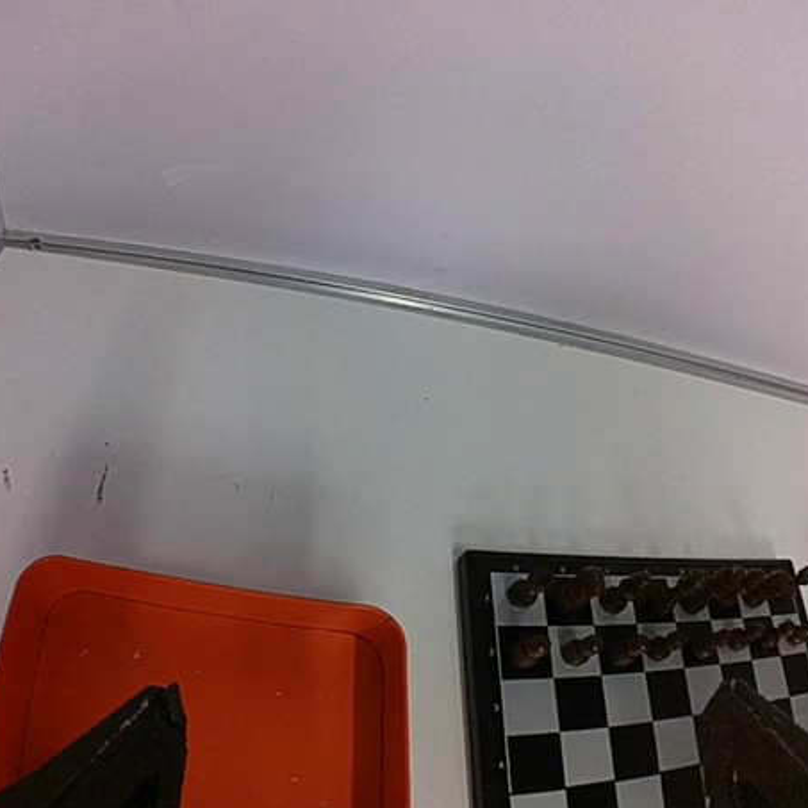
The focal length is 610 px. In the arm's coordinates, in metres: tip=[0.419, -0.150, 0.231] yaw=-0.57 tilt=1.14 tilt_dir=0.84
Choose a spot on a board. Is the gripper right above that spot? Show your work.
Board: pixel (582, 750)
Where the gripper would land: (295, 787)
Gap right in the picture ≈ 0.152 m
Gap up in the picture ≈ 0.024 m
Picture right, in the arm's axes = (cos(yaw), sin(yaw)) = (cos(-0.57), sin(-0.57)) = (0.842, -0.540)
Picture up, in the arm's axes = (-sin(yaw), cos(yaw)) = (0.540, 0.842)
Move = gap right · picture right + gap up · picture up = 0.152 · (0.842, -0.540) + 0.024 · (0.540, 0.842) = (0.141, -0.062) m
New position = tip + move = (0.419, -0.150) + (0.141, -0.062) = (0.560, -0.212) m
Length of the move = √(0.141² + (-0.062)²) = 0.154 m
Lined up (within 0.02 m)? 0.154 ≥ 0.02, so no
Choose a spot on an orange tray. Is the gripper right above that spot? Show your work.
Orange tray: pixel (293, 682)
Where the gripper would land: (295, 787)
Gap right in the picture ≈ -0.005 m
Gap up in the picture ≈ 0.055 m
Picture right, in the arm's axes = (cos(yaw), sin(yaw)) = (cos(-0.57), sin(-0.57)) = (0.842, -0.540)
Picture up, in the arm's axes = (-sin(yaw), cos(yaw)) = (0.540, 0.842)
Move = gap right · picture right + gap up · picture up = -0.005 · (0.842, -0.540) + 0.055 · (0.540, 0.842) = (0.025, 0.049) m
New position = tip + move = (0.419, -0.150) + (0.025, 0.049) = (0.444, -0.101) m
Length of the move = √(0.025² + 0.049²) = 0.055 m
Lined up (within 0.02 m)? 0.055 ≥ 0.02, so no
